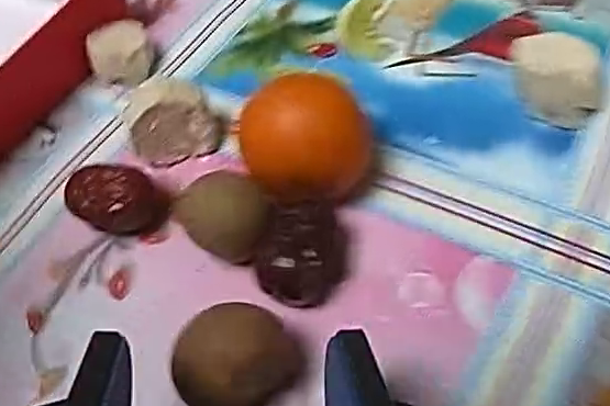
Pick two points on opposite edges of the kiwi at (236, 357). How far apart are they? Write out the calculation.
Actual size: about 2.8 cm
Opposite edges: (182, 399), (284, 322)
Size in the image = sqrt((284 - 182)^2 + (399 - 322)^2) = 128 px
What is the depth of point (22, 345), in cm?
17.2
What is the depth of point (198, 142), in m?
0.198
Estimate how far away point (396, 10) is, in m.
0.224
